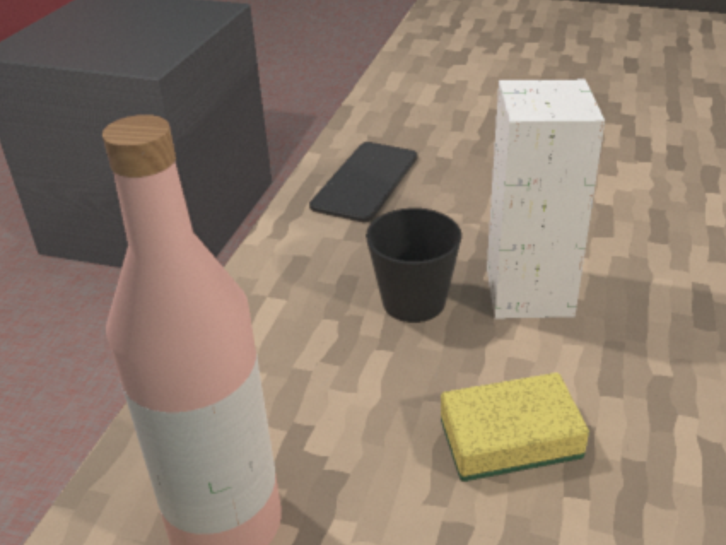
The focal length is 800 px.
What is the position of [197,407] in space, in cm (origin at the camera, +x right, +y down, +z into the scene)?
(-8.9, 7.2, 44.4)

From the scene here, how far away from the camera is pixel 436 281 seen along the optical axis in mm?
679

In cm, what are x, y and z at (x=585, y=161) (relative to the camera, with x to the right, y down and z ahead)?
(17.4, -8.7, 60.9)

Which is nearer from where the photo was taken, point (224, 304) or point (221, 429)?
point (224, 304)

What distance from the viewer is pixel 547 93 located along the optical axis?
624 millimetres

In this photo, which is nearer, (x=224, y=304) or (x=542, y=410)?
(x=224, y=304)

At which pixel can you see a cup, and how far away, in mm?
[414,281], 672 mm

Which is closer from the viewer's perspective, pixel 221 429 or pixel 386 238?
pixel 221 429

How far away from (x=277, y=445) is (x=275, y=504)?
7.3 centimetres

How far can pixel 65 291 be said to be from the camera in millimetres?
2013

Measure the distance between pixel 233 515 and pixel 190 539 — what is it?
0.035 meters

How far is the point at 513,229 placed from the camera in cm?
65.1

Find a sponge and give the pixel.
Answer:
(513,426)

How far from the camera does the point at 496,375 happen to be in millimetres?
659

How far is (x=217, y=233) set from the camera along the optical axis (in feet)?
6.805

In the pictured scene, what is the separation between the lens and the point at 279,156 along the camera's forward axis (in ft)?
8.191

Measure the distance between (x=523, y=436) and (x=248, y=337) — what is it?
22.7 cm

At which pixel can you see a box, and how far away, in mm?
(542, 195), 629 mm

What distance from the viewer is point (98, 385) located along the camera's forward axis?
1758 millimetres

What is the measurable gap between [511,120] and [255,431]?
0.291 m

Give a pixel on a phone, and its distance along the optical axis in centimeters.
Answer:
[364, 181], 88.8 centimeters
